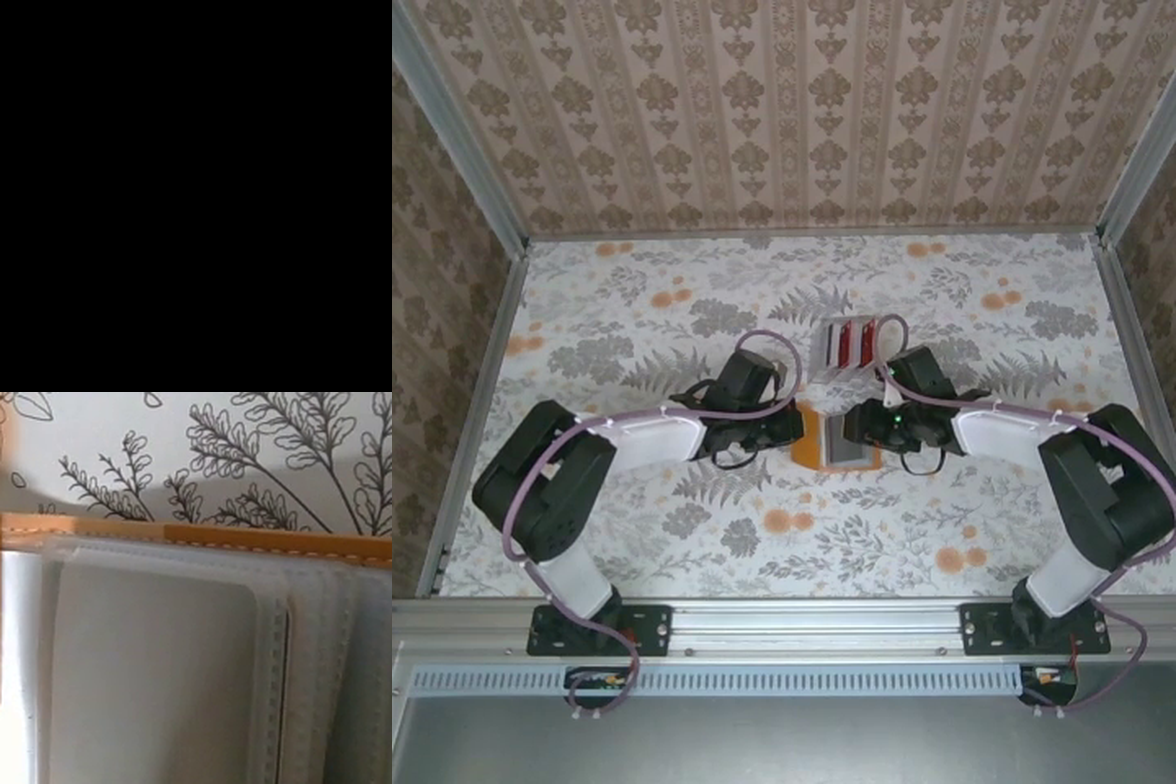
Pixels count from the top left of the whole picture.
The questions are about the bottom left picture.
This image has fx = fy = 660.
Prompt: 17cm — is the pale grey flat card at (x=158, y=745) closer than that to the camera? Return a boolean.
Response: true

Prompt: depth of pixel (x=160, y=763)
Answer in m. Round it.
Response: Somewhere near 0.09m.

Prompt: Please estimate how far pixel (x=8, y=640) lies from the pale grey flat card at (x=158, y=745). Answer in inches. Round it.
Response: Around 2in.

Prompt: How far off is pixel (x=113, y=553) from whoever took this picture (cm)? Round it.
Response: Close to 10cm.

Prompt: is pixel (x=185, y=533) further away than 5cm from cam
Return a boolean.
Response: true

